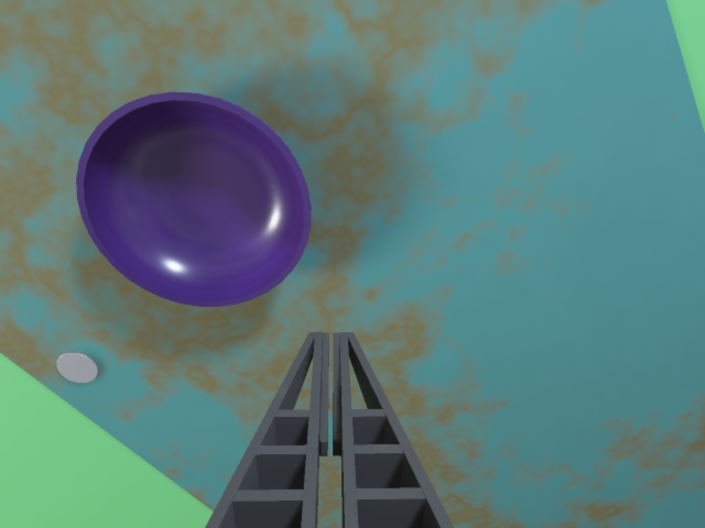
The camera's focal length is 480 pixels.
In this picture, how far from the camera is the coin at pixel (77, 366)? (in cm) 27.4cm
Say the depth of the bowl at pixel (194, 199). (in cm) 22.5cm
Pixel (152, 497) and pixel (397, 388): which of them is farther from the lens? pixel (152, 497)
Judging by depth only, is pixel (277, 180) nearer to the viewer than pixel (337, 491)? True or false? true
Compute the depth of pixel (486, 398) in camera coordinates. (in cm) 29.9cm
